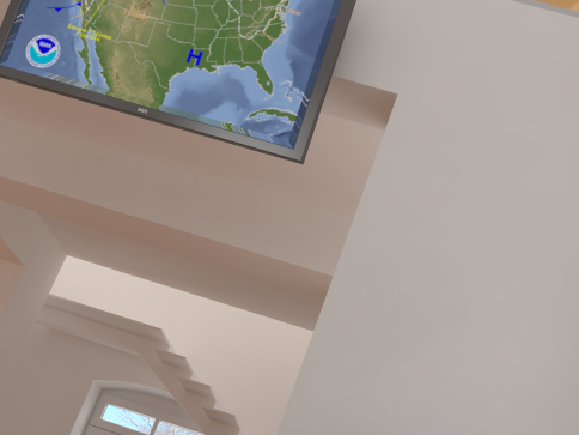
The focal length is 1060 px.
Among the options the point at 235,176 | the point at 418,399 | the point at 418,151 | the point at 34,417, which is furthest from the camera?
the point at 34,417

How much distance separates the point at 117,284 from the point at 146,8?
6.88m

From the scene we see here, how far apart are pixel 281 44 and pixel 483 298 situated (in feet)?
4.29

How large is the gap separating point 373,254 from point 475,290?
41 centimetres

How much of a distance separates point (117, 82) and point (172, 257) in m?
4.54

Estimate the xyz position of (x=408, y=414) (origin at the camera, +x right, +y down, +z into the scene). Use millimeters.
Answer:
(431, 708, 3842)

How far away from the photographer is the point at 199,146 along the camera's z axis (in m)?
6.62

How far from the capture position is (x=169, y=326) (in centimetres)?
1081

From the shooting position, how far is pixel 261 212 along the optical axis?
6.90 metres

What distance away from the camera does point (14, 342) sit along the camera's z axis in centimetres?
934

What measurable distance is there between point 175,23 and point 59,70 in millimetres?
513

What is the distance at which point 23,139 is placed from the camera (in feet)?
23.7

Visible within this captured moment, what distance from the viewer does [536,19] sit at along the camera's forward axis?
448 cm

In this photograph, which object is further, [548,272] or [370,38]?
[370,38]

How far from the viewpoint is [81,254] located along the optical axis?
968 centimetres

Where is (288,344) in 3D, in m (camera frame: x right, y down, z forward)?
(0.00, 1.26, 10.64)

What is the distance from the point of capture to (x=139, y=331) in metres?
9.91

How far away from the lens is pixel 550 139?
167 inches

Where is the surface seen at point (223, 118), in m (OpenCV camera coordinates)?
(-0.27, -0.40, 4.30)

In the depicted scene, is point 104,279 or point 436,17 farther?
point 104,279

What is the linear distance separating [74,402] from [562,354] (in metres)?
7.47

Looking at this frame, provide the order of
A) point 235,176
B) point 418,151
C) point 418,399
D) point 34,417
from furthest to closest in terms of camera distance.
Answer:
point 34,417 → point 235,176 → point 418,151 → point 418,399

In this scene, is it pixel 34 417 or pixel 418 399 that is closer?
pixel 418 399
